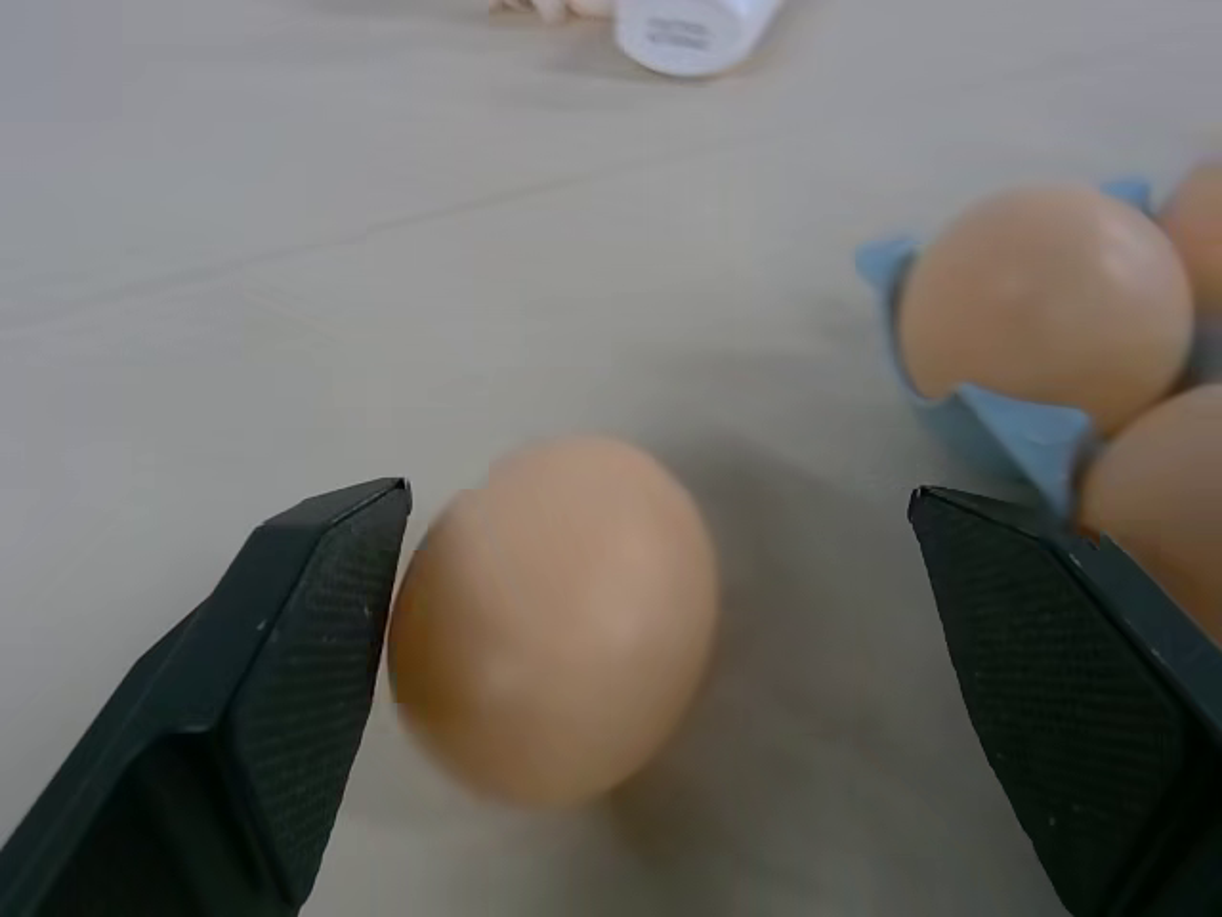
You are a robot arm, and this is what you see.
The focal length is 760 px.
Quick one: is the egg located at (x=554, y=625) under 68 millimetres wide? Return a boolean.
True
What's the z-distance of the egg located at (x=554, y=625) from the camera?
About 0.082 metres.
